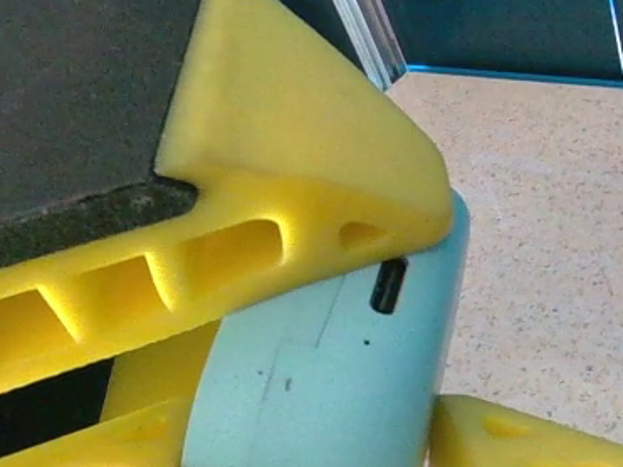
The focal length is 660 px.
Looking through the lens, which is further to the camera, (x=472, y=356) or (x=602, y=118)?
(x=602, y=118)

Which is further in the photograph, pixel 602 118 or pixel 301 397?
pixel 602 118

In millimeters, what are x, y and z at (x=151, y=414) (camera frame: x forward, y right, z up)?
(85, -20, -23)

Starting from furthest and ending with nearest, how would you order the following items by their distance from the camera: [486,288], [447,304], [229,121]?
[486,288] → [447,304] → [229,121]

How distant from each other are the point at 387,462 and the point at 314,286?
21 millimetres

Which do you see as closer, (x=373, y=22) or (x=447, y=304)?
(x=447, y=304)

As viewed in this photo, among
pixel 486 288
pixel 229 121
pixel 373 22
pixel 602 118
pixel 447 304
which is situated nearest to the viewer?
pixel 229 121

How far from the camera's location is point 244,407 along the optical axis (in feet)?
0.244

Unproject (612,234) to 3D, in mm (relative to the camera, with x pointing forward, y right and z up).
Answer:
(469, 215, 0)

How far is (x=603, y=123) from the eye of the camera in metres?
0.565

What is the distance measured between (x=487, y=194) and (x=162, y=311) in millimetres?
520

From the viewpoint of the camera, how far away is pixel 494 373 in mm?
426

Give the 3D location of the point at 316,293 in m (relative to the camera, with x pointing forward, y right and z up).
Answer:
(0.079, 0.001, -0.007)

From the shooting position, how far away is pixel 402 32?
2.668 feet

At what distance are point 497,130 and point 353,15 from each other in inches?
10.97

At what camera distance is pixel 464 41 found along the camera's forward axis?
0.742 metres

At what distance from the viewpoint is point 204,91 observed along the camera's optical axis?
6.4 cm

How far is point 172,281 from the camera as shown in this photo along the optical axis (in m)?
0.069

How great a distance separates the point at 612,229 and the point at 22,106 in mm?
475

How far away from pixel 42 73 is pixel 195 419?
4.1 centimetres

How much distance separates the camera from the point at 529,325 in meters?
0.442

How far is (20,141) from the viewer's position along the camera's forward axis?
0.062 m
